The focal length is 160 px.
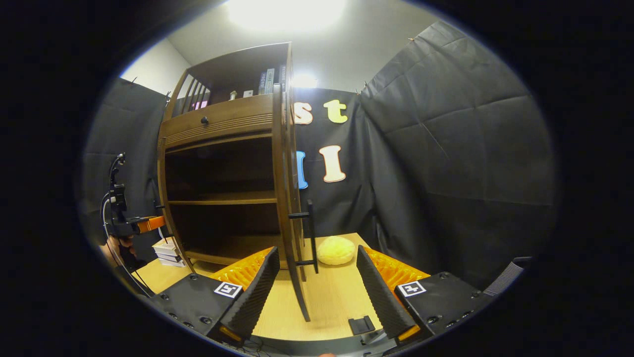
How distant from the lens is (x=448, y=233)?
47.8 cm

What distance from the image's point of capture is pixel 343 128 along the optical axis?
51.86 inches

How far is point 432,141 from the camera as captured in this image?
54.7cm

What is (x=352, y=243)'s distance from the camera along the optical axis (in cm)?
66.1

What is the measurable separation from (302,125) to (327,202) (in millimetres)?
743

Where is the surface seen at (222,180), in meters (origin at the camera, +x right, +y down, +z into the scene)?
(-0.517, -0.008, 0.751)

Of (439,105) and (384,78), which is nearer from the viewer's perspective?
(439,105)

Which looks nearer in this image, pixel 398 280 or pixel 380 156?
pixel 398 280

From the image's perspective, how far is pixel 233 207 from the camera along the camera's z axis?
79.9cm

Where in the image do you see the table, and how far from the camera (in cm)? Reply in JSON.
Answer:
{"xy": [337, 292], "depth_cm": 42.8}

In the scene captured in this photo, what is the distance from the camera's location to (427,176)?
2.020 feet

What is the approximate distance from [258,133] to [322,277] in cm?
64.3

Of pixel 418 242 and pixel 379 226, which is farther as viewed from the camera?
pixel 379 226

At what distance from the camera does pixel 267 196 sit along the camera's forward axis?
466 millimetres

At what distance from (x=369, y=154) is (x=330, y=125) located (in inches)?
17.31

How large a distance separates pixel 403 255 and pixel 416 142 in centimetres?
74.7

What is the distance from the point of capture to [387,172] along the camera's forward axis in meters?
1.001

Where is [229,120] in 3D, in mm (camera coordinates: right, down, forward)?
(-282, -222, 415)
